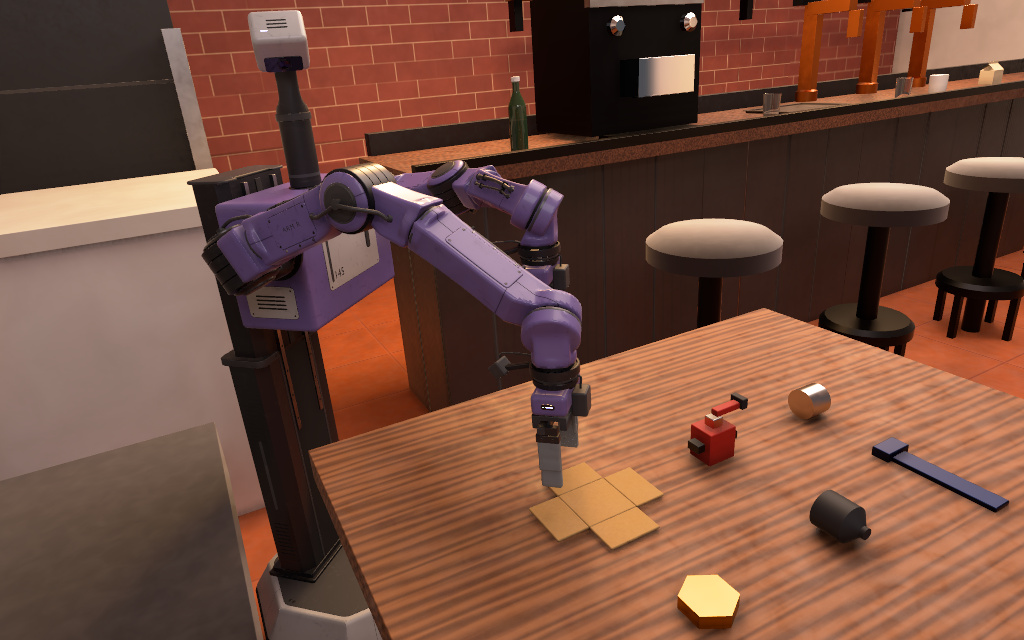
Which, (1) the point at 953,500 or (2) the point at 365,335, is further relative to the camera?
(2) the point at 365,335

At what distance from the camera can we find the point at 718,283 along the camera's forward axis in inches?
85.24

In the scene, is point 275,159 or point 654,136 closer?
point 654,136

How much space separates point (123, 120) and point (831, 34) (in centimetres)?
637.1

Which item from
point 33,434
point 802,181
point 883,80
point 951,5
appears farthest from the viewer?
point 883,80

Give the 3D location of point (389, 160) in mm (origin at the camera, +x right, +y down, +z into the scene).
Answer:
(-477, -621, 2487)

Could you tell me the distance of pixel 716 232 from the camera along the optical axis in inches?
83.33

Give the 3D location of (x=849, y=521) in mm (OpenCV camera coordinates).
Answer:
(417, 249, 789)

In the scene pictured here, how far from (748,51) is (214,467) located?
596.1cm

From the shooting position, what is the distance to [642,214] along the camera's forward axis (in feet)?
8.648

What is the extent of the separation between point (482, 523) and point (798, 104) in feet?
10.779

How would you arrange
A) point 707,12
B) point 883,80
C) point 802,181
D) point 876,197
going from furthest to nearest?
point 707,12, point 883,80, point 802,181, point 876,197

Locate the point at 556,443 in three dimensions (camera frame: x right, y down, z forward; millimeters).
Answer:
(59, 164, 846)

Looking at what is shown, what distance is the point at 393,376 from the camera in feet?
10.254

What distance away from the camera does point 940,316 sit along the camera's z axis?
3.271 m

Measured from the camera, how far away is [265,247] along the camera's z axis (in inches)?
39.34

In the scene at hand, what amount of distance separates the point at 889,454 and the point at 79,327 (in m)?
1.983

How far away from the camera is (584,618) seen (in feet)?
2.396

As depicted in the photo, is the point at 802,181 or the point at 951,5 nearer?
the point at 802,181

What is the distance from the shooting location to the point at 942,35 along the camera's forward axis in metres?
6.413

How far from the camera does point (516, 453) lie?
1.050 meters

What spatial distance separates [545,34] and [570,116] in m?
0.366

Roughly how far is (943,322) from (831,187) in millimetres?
923
